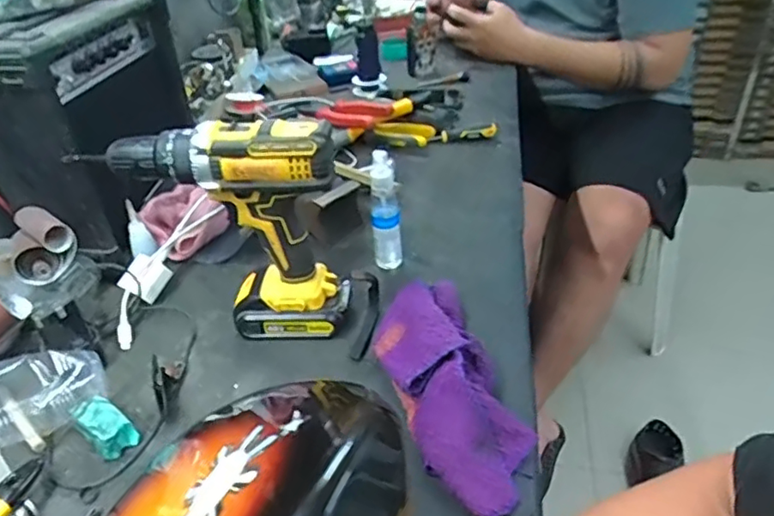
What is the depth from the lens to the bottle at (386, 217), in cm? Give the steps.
Opposite edges: (381, 149), (388, 270)
Actual size across the line of sight ~ 12.9 cm
Size in pixels = sqrt((388 - 381)**2 + (270 - 149)**2) = 121 px
Focal length ~ 600 px
Depth = focal length * actual size / size in pixels = 600 * 12.9 / 121 = 64.0 cm
